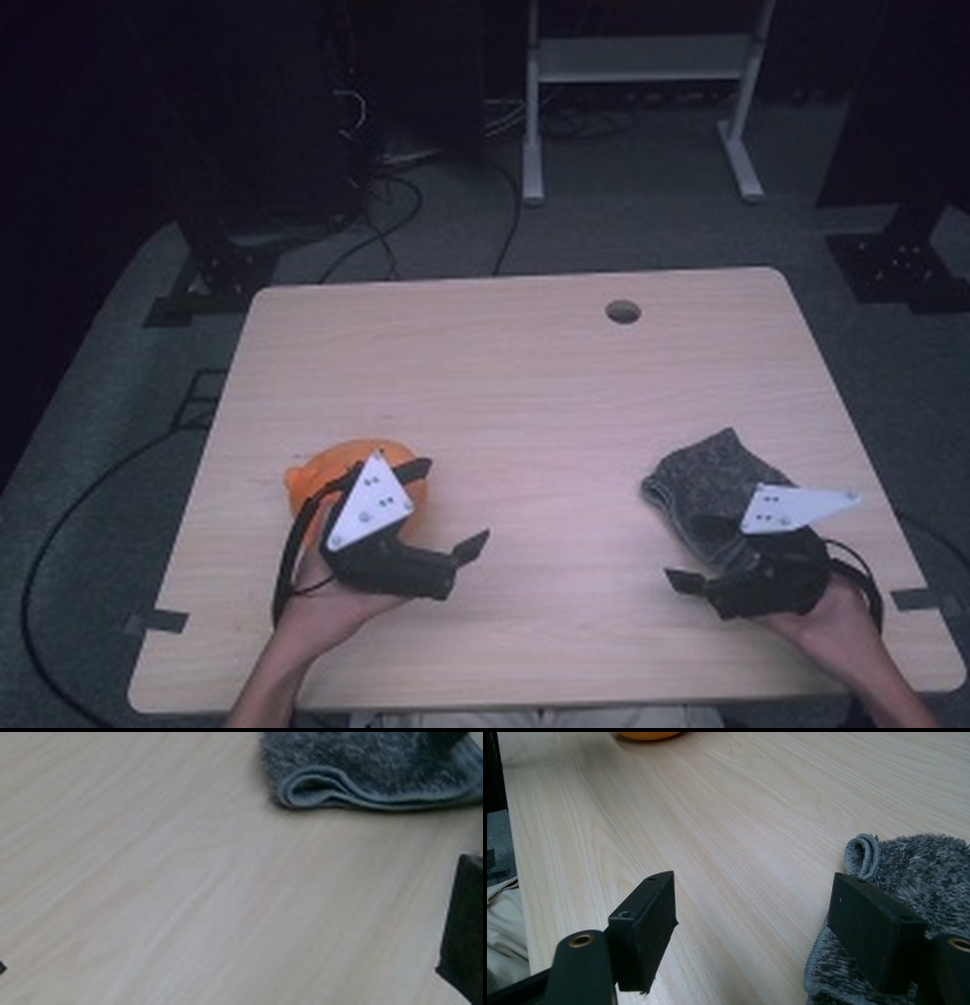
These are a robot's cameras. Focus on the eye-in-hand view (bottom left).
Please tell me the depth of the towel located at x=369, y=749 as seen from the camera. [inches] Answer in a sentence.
It's roughly 14 inches from the lens.

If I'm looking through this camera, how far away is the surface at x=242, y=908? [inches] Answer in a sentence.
That's 11 inches.

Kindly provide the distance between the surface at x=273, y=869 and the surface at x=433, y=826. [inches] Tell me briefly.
approx 4 inches

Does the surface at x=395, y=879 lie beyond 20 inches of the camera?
No

